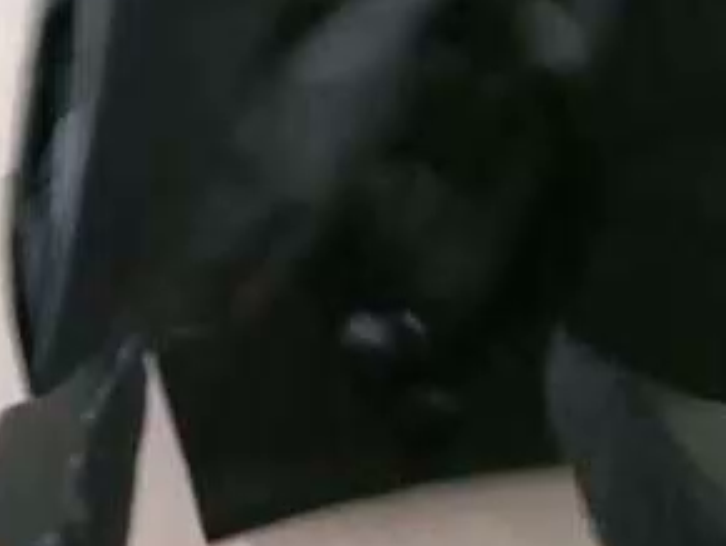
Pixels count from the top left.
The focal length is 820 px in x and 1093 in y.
Can you tell how far point x=251, y=529 is from the camera, in centimeters? Roughly is fine. Leave out the unit. -> 46
Which is the closer of the two, point x=419, y=432 or point x=709, y=61? -> point x=709, y=61
Work out whether point x=554, y=309 or point x=466, y=522 is the more distant one. -> point x=466, y=522
the depth at point x=614, y=216, in centimeters? Roughly is fine. Leave out the unit. -> 38
What depth would a depth sensor at the camera report for point x=531, y=454, in centimeters? Roughly is fine. Leave out the unit. -> 42
